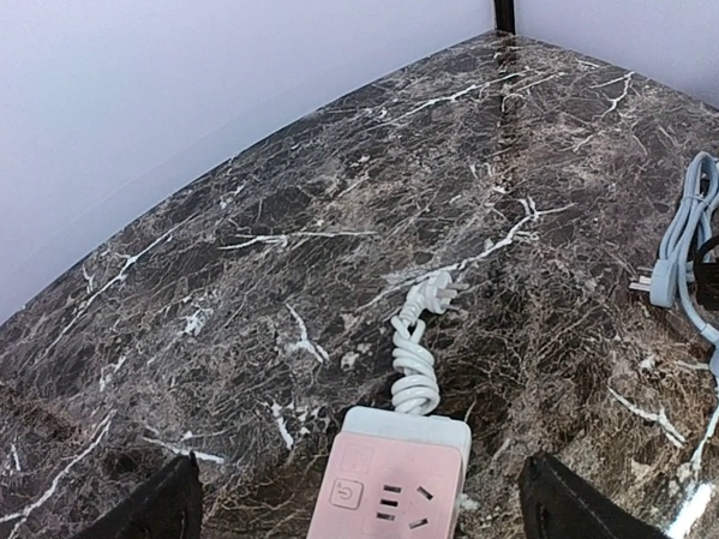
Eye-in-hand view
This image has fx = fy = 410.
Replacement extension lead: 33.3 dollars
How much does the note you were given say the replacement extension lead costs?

33.3 dollars

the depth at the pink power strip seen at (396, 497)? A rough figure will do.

Roughly 16 centimetres.

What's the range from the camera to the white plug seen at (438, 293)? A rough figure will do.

30 centimetres from the camera.

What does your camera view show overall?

A pink and white power strip with a coiled white cord lies on a dark marbled surface, with a bundled pale blue cable off to the right and two dark gripper fingers at the bottom.

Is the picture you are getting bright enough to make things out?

Yes, it is well lit.

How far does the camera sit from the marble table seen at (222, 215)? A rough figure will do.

About 46 centimetres.

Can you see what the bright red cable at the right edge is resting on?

The cable at the right edge is pale blue, not red, and it rests on the dark marbled surface.

